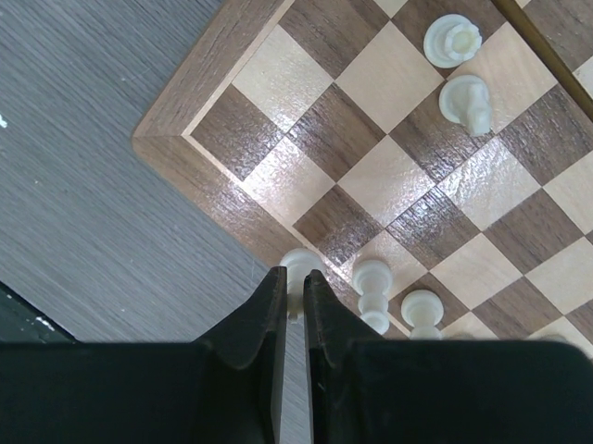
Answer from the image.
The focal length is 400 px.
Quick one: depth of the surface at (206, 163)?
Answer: 7 inches from the camera.
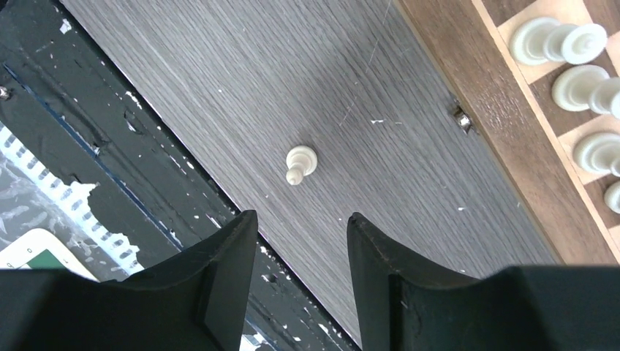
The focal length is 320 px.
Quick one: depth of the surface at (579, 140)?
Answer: 6 inches from the camera.
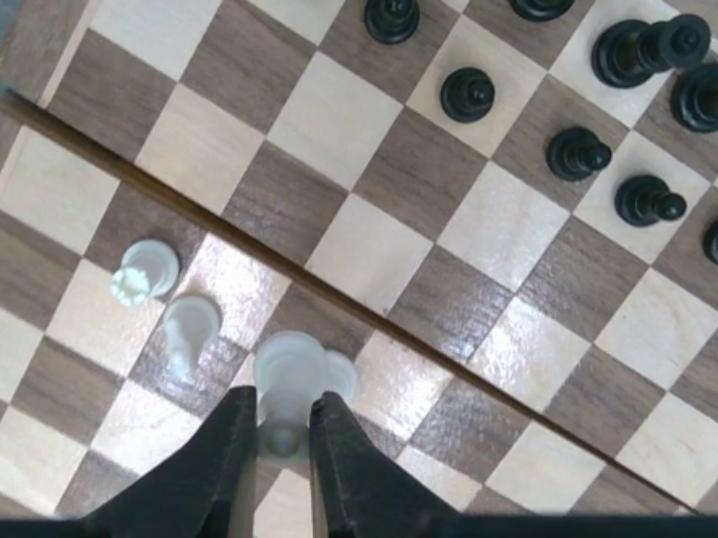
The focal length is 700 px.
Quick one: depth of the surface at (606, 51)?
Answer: 8 inches from the camera.
